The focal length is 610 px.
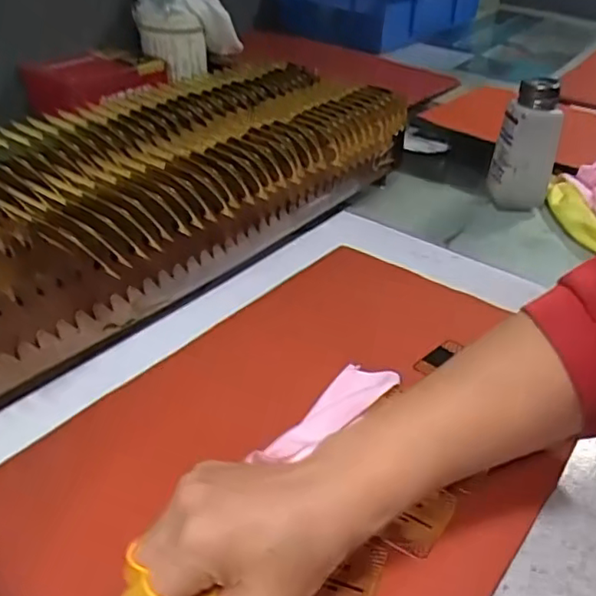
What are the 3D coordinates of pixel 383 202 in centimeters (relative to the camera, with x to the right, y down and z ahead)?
(9.5, -10.4, 68.0)

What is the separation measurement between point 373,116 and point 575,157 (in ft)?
1.378

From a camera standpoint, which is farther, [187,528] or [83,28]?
[83,28]

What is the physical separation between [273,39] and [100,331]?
81.4 cm

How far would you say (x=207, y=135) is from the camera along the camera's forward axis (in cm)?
53.1

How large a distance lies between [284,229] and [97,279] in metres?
0.199

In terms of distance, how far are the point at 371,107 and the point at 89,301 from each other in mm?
342

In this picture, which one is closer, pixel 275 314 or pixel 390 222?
pixel 275 314

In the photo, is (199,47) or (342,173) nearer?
(342,173)

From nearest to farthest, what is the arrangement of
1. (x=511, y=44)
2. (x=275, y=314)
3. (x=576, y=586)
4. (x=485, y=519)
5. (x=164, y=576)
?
(x=164, y=576)
(x=576, y=586)
(x=485, y=519)
(x=275, y=314)
(x=511, y=44)

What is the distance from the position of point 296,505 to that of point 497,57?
3.621 ft

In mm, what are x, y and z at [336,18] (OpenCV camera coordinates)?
(74, -508, 1179)

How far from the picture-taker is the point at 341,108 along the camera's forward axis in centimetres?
59.3

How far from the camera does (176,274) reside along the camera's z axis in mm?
476

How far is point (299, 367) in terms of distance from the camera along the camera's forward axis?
485mm

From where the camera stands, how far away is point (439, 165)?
799mm

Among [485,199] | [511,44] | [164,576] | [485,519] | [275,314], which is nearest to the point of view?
[164,576]

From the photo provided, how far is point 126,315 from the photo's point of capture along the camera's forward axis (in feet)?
1.468

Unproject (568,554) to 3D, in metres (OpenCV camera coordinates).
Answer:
(0.149, 0.141, 0.311)

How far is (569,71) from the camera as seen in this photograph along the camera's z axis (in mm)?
1152

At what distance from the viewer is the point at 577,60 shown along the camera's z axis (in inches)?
45.87

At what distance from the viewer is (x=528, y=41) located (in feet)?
3.943

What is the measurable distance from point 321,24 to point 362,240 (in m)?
0.750
